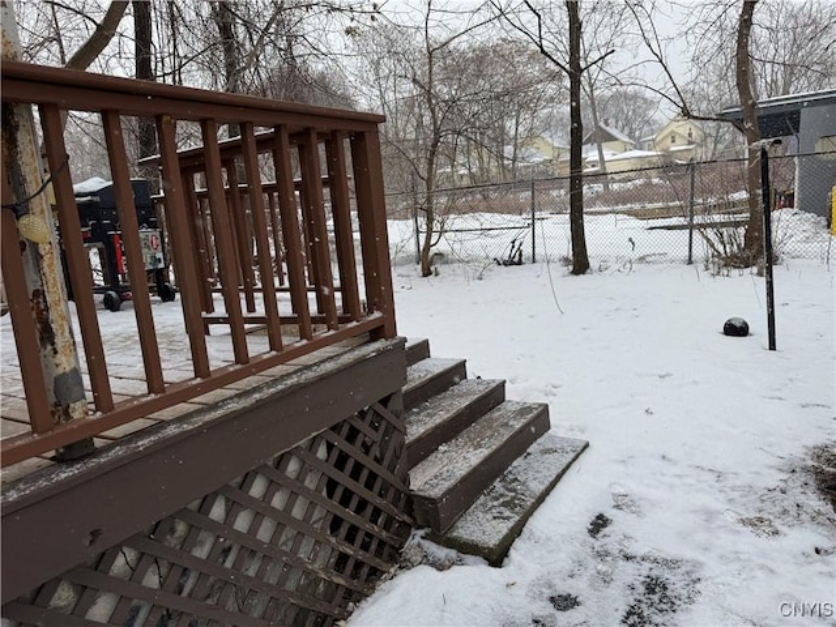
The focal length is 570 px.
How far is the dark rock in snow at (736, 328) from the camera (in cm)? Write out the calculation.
Endpoints: (722, 327), (749, 327)
Real size ~ 24.5 cm
Apparent size = 749 - 722 = 27 px
Depth = focal length * real size / apparent size = 570 * 24.5 / 27 = 517.2 cm
